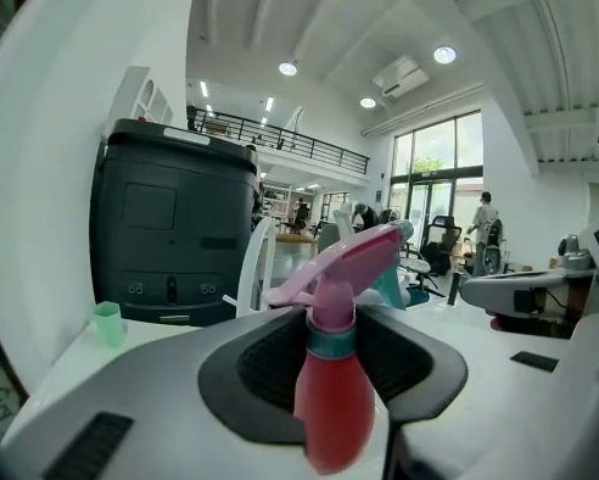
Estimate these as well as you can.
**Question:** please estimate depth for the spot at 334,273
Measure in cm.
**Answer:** It's about 8.9cm away.

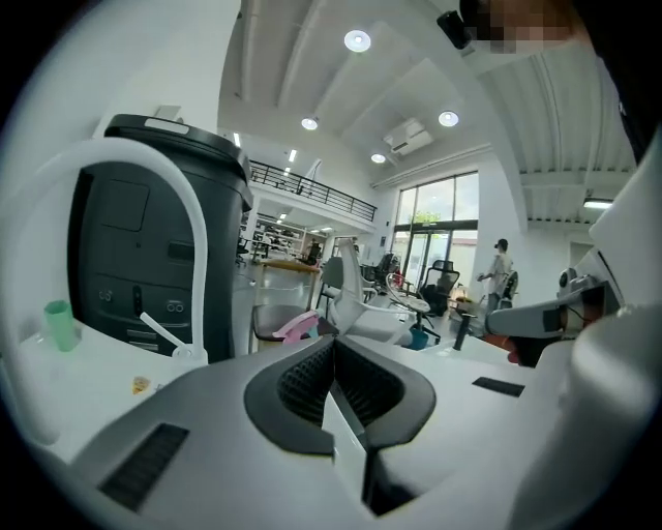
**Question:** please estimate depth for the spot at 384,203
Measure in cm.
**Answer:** It's about 639.7cm away.

